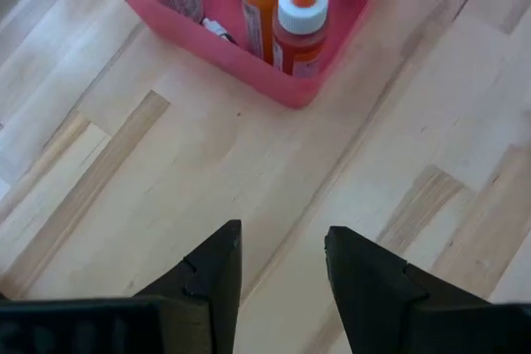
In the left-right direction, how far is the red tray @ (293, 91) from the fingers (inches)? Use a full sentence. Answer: The side offset from the fingertips to the red tray @ (293, 91) works out to 0.5 inches right.
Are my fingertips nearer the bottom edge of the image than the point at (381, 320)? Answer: No.
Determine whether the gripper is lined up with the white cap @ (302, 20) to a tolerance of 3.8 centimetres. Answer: no
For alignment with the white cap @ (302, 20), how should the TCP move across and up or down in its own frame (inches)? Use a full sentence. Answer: The in-plane displacement from the gripper axis to the white cap @ (302, 20) amounts to 0.5 inches right and 3.1 inches up.
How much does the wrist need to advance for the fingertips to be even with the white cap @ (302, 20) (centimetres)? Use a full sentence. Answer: The approach-axis offset between the TCP and the white cap @ (302, 20) is 9.0 centimetres.
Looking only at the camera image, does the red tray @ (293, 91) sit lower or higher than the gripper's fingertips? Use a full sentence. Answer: In the camera image, the red tray @ (293, 91) appears higher than the gripper's fingertips.
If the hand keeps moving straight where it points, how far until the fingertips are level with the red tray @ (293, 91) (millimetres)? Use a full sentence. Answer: Moving straight along its axis, the tool tip reaches the level of the red tray @ (293, 91) after 133 millimetres.
